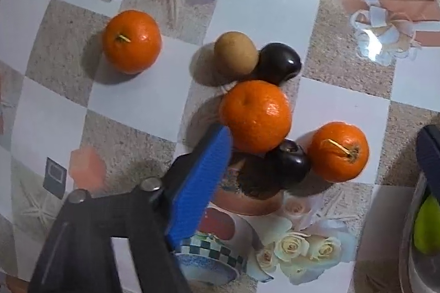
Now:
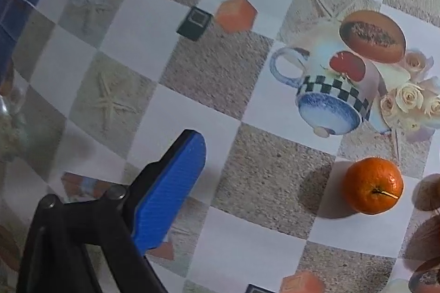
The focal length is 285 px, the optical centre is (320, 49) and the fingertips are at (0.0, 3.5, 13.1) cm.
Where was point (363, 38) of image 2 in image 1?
out of view
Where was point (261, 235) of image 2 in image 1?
[55, 103]
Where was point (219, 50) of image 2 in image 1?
out of view
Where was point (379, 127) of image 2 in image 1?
out of view
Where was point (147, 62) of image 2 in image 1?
out of view
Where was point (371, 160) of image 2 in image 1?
[129, 11]
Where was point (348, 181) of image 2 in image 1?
[106, 34]
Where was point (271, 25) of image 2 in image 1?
out of view
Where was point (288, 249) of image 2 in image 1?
[73, 118]
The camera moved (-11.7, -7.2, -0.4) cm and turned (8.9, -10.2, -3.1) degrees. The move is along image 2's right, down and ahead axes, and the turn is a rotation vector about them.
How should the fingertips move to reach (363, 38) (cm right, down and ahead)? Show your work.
In image 1: out of view, so can't triangulate
Estimated depth ≈ 21.2 cm
Right of the camera = (x - centre x) * depth / focal length = (363 - 320) * 21.2 / 285 = 3.2 cm
Down from the camera = (y - centre y) * depth / focal length = (38 - 49) * 21.2 / 285 = -0.8 cm
Offset = (right, down, depth) - fingertips = (3.2, -0.8, 21.2) - (0.0, 3.5, 13.1) = (3.2, -4.3, 8.1) cm
Between the fingers? no
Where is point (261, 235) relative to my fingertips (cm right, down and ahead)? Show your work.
In image 1: (55, 103)
Lens distortion: too large to triangulate
Estimated depth ≈ 15.1 cm
Right of the camera ≈ -3.8 cm
Down from the camera ≈ 11.9 cm
Offset = (right, down, depth) - fingertips = (-3.8, 11.9, 15.1) - (0.0, 3.5, 13.1) = (-3.8, 8.4, 2.0) cm
Between the fingers? no
